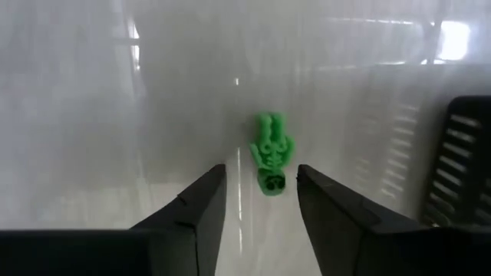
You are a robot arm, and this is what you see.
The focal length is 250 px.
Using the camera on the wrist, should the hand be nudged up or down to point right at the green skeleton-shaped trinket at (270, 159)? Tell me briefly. Direction: up.
